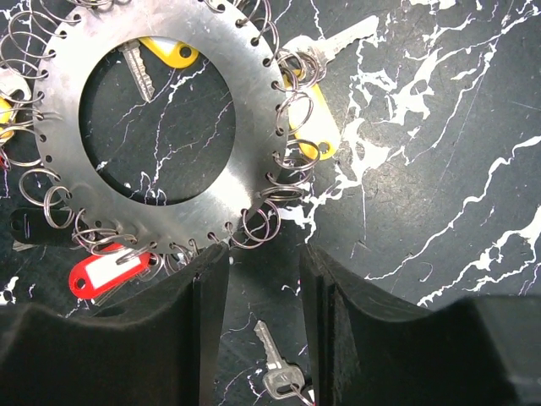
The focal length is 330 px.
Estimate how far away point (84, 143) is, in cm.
18.5
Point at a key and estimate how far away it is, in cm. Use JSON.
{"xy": [130, 50], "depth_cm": 17.3}
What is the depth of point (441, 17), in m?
0.162
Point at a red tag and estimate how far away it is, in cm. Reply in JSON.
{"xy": [96, 274], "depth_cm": 18.4}
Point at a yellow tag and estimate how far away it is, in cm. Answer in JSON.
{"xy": [179, 55], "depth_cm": 17.0}
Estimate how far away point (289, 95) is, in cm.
17.0
